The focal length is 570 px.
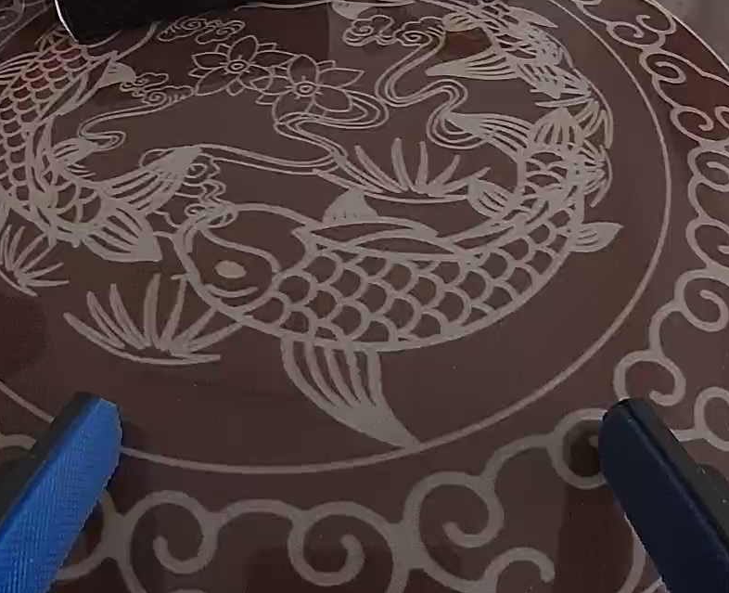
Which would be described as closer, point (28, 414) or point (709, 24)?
point (28, 414)

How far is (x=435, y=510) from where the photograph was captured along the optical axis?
0.108 meters

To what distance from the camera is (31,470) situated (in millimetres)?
80

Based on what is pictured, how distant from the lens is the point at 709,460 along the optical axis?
11.1 centimetres

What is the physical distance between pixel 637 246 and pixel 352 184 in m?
0.079

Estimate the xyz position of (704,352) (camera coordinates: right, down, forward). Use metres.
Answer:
(0.085, 0.016, 0.125)

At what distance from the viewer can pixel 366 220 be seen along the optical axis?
144mm

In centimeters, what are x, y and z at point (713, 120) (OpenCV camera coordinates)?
(12.5, -5.9, 16.9)

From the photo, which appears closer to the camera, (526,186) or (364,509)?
(364,509)

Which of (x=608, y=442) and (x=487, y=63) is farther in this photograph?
(x=487, y=63)

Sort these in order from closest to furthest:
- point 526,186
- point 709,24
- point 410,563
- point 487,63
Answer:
point 410,563 → point 526,186 → point 487,63 → point 709,24

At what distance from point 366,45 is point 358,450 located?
134 millimetres

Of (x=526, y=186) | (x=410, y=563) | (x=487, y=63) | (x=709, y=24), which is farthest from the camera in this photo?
(x=709, y=24)

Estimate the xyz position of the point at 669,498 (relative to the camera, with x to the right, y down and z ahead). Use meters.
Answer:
(0.051, 0.035, 0.082)

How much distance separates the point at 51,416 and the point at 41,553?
0.047m

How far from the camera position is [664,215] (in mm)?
146

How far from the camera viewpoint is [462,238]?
0.463ft

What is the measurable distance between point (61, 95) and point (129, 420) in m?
0.123

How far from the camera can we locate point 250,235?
0.141 m

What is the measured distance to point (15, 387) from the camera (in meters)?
0.118

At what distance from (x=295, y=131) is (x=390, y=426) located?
89 mm

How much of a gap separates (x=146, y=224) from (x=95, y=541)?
0.267 ft

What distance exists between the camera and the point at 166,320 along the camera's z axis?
0.421ft
